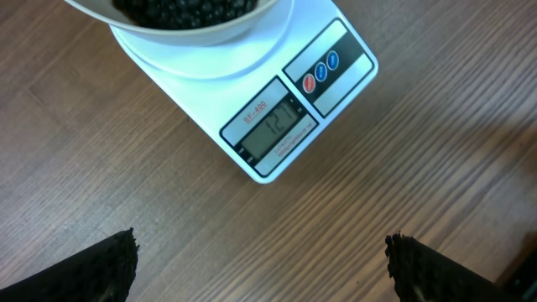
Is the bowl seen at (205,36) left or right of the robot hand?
left
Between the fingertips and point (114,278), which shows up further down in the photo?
Point (114,278) is further down in the photo.
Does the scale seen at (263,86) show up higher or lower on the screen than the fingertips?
In the picture, the scale seen at (263,86) appears higher than the fingertips.
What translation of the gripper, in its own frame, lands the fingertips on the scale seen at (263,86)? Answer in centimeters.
In the end effector's own frame, reaching the scale seen at (263,86) takes a move of 0.4 cm to the left, 2.2 cm up and 15.1 cm forward.
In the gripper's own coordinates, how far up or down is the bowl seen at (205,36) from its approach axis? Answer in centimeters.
The TCP, moving up or down in the gripper frame to center on the bowl seen at (205,36), needs to go 6.4 cm up.
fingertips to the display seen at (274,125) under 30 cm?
Yes.
